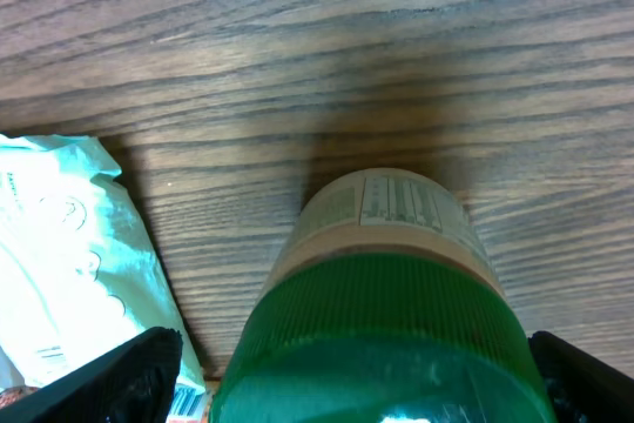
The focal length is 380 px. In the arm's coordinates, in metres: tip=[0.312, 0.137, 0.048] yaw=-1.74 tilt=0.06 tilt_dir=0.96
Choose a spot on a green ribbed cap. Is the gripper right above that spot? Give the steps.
Green ribbed cap: pixel (382, 341)
Where the gripper would land: (361, 243)
Gap right in the image ≈ 0.006 m
Gap up in the image ≈ 0.027 m, ignoring height (the point only appears below the landing spot because of the viewpoint)
Image right, in the arm's axes = (cos(yaw), sin(yaw)) = (cos(-1.74), sin(-1.74)) = (-0.168, -0.986)
Image up, in the arm's axes = (-sin(yaw), cos(yaw)) = (0.986, -0.168)
Move = gap right × image right + gap up × image up = 0.006 × (-0.168, -0.986) + 0.027 × (0.986, -0.168) = (0.026, -0.010) m
Goal = tip + move = (0.312, 0.137) + (0.026, -0.010) = (0.338, 0.127) m
Distance to move = √(0.026² + (-0.010)²) = 0.028 m
Lined up (within 0.02 m)? 0.028 ≥ 0.02, so no
